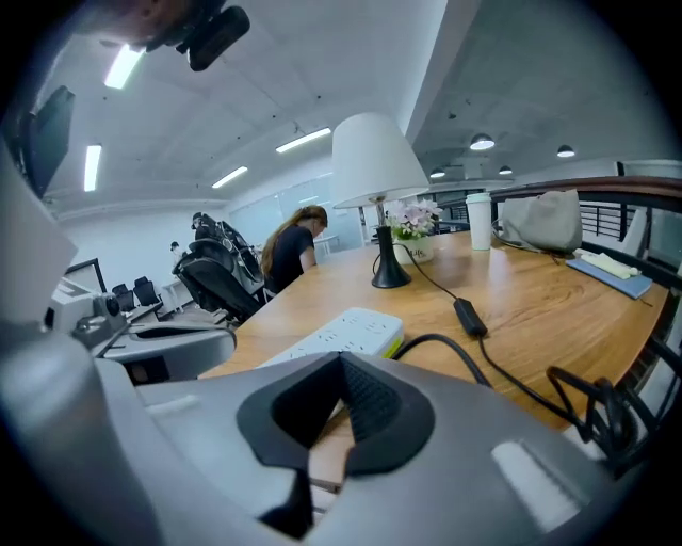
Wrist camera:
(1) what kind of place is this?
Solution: an office
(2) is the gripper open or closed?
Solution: looks closed, with the tips together
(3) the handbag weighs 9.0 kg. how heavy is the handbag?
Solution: the handbag weighs 9.0 kg.
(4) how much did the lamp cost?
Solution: can't tell from the photo
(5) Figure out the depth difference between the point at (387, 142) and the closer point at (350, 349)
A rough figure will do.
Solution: The depth of the point at (387, 142) exceeds that of the point at (350, 349) by 6 cm.
